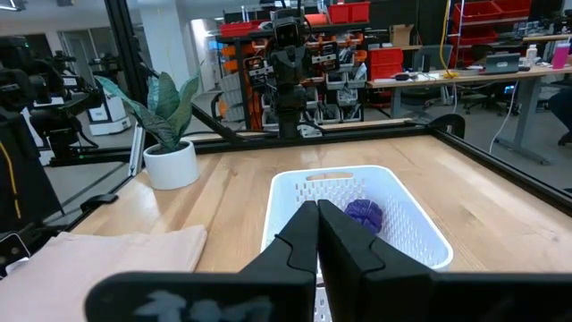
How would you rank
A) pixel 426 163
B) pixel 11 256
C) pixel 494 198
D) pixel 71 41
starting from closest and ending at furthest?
pixel 11 256 → pixel 494 198 → pixel 426 163 → pixel 71 41

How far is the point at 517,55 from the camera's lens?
2.144 m

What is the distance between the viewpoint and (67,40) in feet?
13.406

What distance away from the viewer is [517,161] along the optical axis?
2428mm

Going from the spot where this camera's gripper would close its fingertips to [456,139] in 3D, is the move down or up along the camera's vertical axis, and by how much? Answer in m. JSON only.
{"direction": "up", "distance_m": 0.070}

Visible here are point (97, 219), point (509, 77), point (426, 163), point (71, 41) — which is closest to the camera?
point (97, 219)

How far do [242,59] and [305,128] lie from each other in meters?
1.988

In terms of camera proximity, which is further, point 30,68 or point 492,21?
point 492,21

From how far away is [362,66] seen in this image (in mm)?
2208

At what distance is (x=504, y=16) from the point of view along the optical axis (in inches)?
136.85

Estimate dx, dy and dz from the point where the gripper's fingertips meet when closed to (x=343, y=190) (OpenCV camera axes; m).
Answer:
(0.062, 0.019, 0.267)

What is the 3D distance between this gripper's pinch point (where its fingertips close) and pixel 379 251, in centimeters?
4.5

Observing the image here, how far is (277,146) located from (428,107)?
10.867ft

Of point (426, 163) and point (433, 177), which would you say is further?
point (426, 163)

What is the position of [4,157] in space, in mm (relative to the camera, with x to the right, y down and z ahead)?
(-555, -9, 561)

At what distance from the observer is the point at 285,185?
375mm

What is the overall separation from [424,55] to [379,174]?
2.991m

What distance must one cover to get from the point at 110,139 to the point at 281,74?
11.377 feet

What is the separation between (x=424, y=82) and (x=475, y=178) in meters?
1.871

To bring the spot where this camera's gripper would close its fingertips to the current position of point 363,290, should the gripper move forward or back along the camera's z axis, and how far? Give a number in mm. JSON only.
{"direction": "back", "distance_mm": 52}

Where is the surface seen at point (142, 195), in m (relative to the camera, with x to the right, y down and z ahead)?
(-0.280, 0.064, 0.556)

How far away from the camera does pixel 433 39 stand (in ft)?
12.587

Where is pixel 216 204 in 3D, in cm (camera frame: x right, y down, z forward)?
(-12.2, 7.2, 49.9)

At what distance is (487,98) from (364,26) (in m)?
2.531

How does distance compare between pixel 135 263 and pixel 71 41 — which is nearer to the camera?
pixel 135 263

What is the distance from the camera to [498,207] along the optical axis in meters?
0.410

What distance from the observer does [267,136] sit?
0.780 metres
